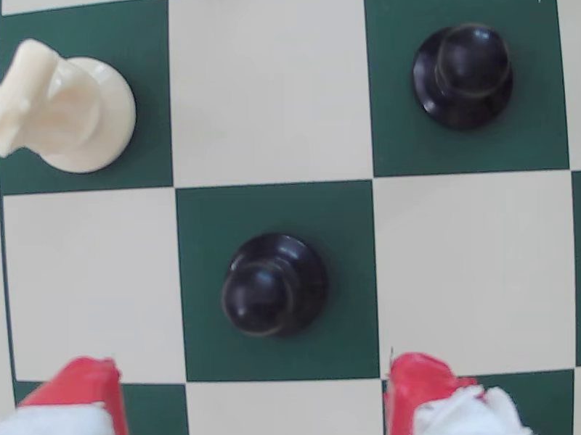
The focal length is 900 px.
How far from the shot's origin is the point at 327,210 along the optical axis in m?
0.17

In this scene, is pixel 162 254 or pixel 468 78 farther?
pixel 162 254

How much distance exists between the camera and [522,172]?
16.1cm

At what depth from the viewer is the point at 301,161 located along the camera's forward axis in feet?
0.54

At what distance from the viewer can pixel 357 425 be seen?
165 mm

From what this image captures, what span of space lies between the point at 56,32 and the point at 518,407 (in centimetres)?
11.6

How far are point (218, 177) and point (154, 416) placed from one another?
0.05 metres

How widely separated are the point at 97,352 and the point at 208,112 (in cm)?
5.1

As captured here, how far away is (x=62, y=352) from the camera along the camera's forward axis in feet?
0.56

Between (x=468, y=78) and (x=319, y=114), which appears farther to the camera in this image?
(x=319, y=114)

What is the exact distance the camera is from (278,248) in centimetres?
15.9

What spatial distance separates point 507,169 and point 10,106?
8.8 centimetres

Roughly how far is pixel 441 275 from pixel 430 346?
13 millimetres

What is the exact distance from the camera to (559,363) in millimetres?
161

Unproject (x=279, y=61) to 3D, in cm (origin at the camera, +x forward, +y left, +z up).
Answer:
(16.5, 0.2, 2.9)

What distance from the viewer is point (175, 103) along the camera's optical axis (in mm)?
168

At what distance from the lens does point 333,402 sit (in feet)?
0.54

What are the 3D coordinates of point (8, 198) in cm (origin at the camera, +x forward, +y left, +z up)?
(17.2, 5.6, 0.4)

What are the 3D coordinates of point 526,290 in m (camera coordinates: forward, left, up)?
(0.161, -0.043, -0.014)

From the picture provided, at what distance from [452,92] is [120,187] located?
6.4cm
